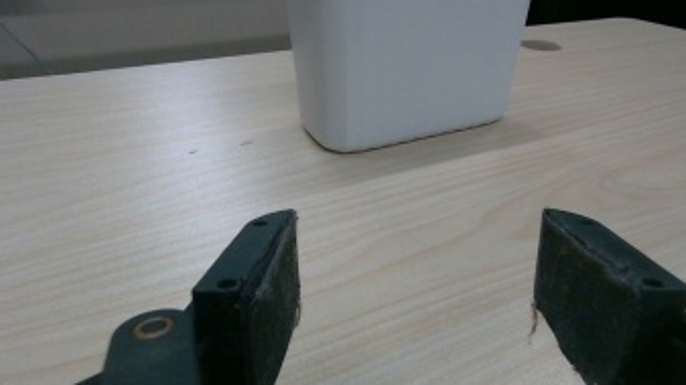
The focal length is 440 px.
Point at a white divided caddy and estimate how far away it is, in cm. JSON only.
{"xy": [406, 31], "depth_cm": 23.6}
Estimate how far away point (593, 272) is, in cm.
7.8
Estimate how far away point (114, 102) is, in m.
0.32
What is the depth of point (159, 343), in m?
0.06
